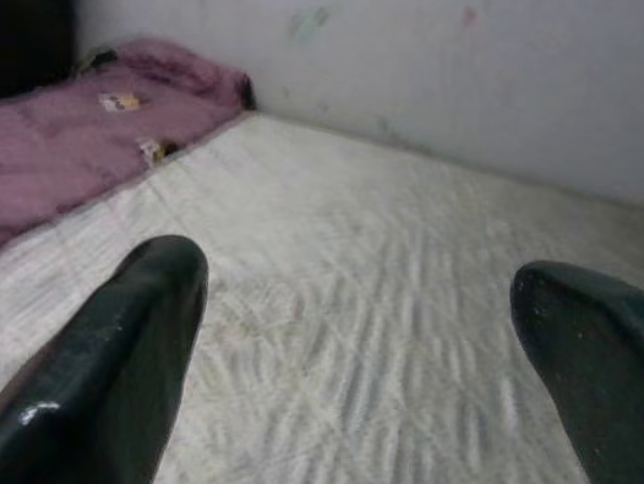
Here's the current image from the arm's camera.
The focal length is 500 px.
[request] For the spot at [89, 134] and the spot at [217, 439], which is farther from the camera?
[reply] spot at [89, 134]
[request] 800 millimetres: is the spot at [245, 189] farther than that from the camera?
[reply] yes
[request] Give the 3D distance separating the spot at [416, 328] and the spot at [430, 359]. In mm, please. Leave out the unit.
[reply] 63
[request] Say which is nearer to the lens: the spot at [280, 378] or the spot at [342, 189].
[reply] spot at [280, 378]
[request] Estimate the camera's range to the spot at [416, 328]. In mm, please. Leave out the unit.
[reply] 720
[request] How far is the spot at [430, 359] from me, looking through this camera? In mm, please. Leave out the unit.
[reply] 667
